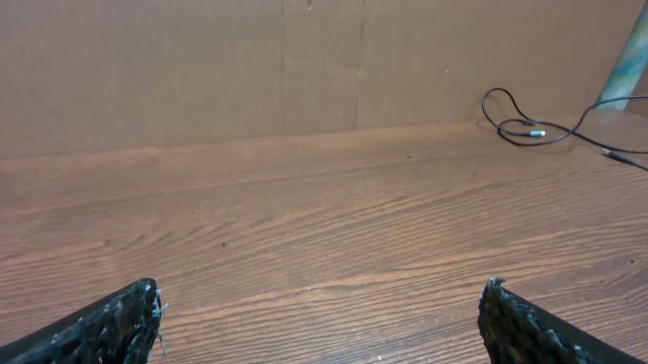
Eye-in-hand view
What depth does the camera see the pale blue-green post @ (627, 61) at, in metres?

0.812 metres.

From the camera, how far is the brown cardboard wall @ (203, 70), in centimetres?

54.2 centimetres.

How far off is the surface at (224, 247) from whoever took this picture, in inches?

14.0 inches.

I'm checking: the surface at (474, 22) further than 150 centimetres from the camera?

Nope.

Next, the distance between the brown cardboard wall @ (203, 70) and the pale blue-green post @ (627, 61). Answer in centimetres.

99.8 centimetres.

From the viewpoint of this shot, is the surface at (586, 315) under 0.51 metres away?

Yep.

